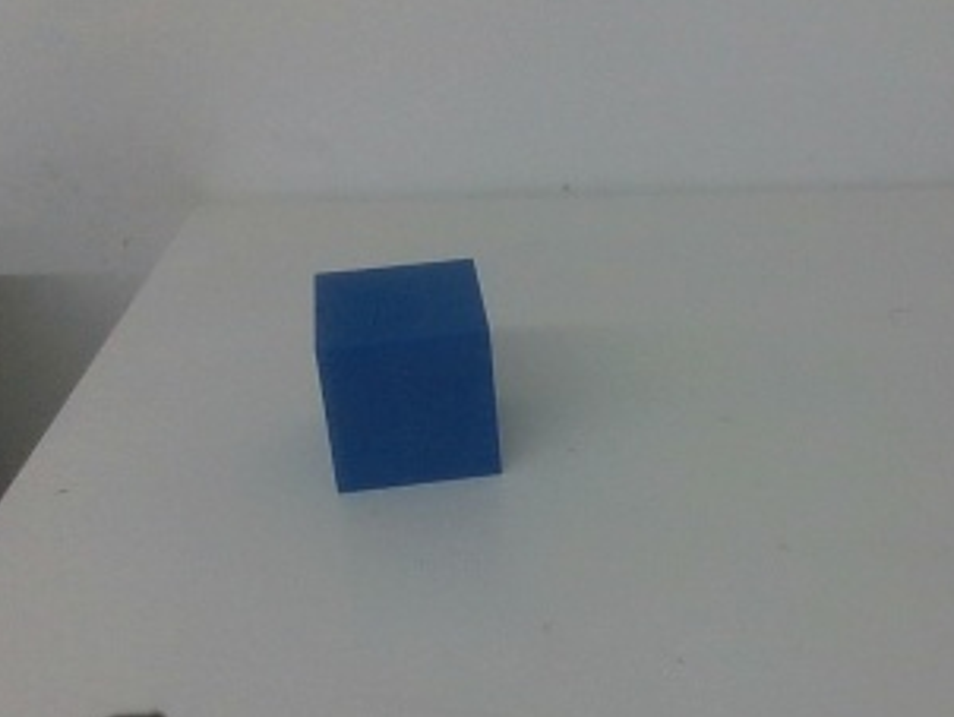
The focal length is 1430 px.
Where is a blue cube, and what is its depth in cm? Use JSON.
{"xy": [405, 339], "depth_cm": 42.1}
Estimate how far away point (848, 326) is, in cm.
53.4
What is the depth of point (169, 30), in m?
0.622
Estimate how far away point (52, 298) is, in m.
0.696
